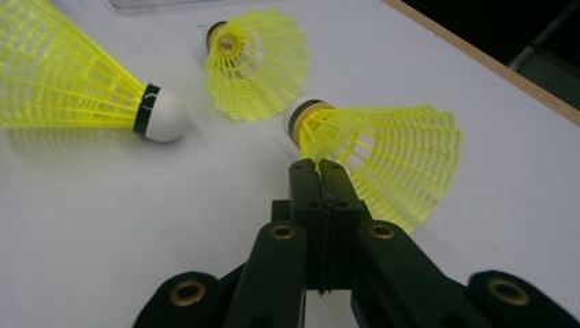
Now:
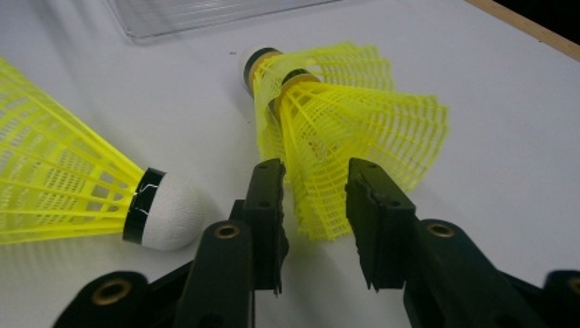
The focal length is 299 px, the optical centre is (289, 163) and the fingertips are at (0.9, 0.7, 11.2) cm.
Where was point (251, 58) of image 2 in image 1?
[210, 28]
